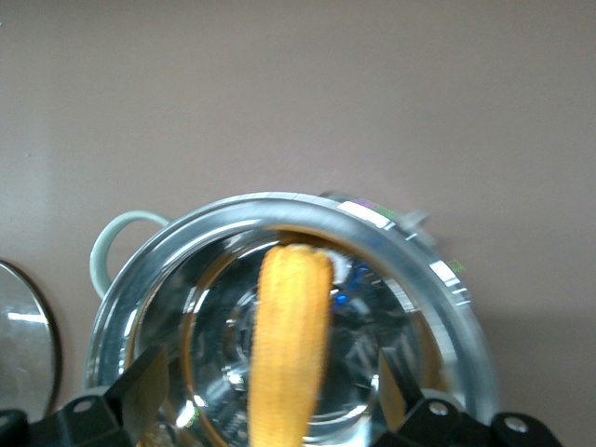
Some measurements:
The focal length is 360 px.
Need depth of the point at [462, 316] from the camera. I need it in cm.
Approximately 18.3 centimetres.
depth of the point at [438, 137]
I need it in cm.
Approximately 31.9 centimetres.
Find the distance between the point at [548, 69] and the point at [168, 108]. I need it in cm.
Approximately 35.9 centimetres.
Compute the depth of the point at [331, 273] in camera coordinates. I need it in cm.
Approximately 26.1 centimetres.
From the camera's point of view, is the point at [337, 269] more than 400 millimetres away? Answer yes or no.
No.
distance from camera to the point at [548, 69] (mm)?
Approximately 304 millimetres.
